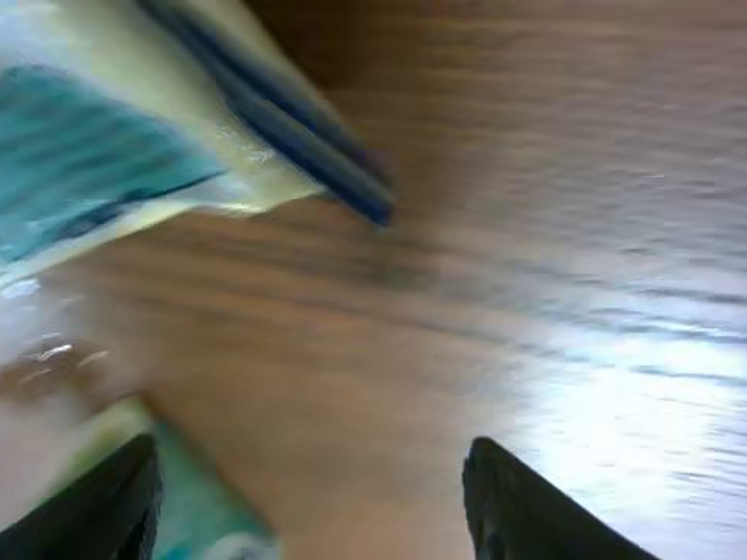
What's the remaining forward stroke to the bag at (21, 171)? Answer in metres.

0.019

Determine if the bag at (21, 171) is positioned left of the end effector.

Yes.

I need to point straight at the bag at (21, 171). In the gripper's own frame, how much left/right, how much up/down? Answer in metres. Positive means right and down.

-0.053, -0.051

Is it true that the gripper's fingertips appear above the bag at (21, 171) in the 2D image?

No.

